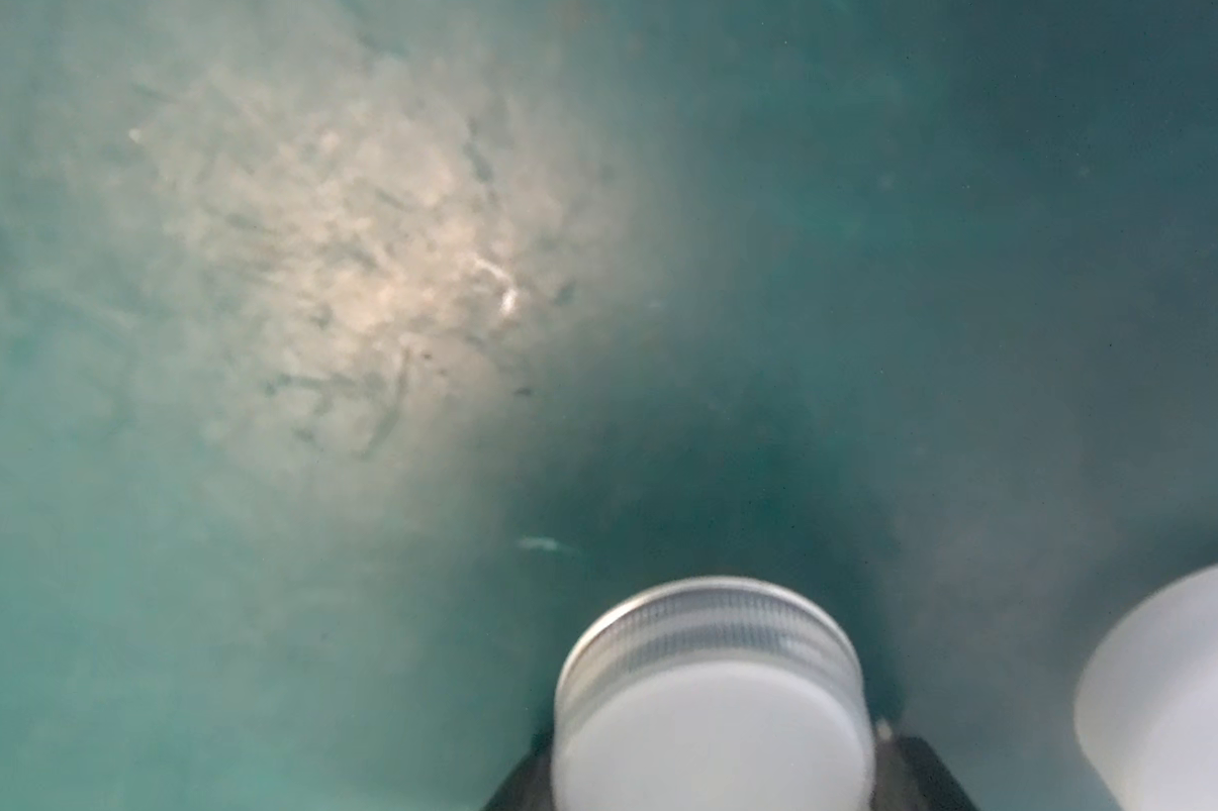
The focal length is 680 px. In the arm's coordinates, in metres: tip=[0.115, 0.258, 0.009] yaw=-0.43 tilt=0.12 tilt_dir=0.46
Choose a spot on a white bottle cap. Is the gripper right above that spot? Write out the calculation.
White bottle cap: at (710, 748)
Where the gripper would land: (712, 793)
Error right in the image: about -0.001 m
Error up in the image: about 0.018 m
Image right, in the arm's axes = (cos(yaw), sin(yaw)) = (cos(-0.43), sin(-0.43)) = (0.909, -0.417)
Image up, in the arm's axes = (-sin(yaw), cos(yaw)) = (0.417, 0.909)
Move = error right * image right + error up * image up = -0.001 * (0.909, -0.417) + 0.018 * (0.417, 0.909) = (0.007, 0.017) m
Target = tip + move = (0.115, 0.258) + (0.007, 0.017) = (0.122, 0.275) m
Distance to move = sqrt(0.007^2 + 0.017^2) = 0.018 m
Lined up (within 0.02 m)? 0.018 < 0.02, so yes
